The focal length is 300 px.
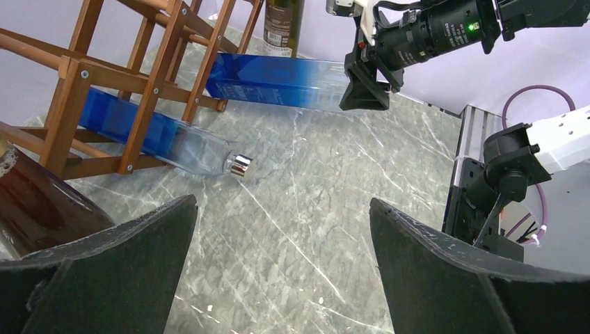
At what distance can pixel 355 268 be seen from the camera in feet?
1.409

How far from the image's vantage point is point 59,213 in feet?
0.716

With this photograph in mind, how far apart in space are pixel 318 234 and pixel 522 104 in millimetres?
573

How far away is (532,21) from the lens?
0.287 m

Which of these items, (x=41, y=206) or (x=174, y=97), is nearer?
(x=41, y=206)

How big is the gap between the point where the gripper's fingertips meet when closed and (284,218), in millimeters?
320

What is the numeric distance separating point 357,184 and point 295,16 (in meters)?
0.339

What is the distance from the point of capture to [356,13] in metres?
0.337

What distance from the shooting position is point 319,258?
432 millimetres

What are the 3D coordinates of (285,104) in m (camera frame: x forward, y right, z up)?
(0.511, -0.015, 0.110)

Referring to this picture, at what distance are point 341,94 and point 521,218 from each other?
0.391 metres

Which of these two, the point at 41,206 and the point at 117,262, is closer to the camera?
the point at 117,262

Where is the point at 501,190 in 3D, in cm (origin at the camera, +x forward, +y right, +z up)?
(43.4, 30.3, -3.1)

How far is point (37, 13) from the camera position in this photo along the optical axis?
467mm

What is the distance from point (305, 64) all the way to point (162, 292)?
391 mm

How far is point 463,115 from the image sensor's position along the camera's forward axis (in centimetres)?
69.9

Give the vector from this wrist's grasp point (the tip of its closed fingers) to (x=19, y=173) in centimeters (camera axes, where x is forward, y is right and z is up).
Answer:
(3.5, -16.5, 1.5)

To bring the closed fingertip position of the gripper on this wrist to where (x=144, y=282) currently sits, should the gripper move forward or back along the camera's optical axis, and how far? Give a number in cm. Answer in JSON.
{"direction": "back", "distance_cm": 5.0}

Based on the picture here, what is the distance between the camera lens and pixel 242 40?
0.564m

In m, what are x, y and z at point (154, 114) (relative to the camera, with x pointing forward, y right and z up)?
(0.419, -0.195, 0.076)

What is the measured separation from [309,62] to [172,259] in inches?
14.94

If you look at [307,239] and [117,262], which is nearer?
[117,262]

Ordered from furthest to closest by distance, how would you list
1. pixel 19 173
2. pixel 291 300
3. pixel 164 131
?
pixel 164 131 → pixel 291 300 → pixel 19 173

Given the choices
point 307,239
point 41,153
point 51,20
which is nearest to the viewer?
point 41,153

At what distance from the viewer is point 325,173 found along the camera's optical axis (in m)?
0.529

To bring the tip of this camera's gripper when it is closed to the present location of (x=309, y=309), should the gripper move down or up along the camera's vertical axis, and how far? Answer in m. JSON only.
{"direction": "down", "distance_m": 0.164}

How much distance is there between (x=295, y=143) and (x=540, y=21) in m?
0.377
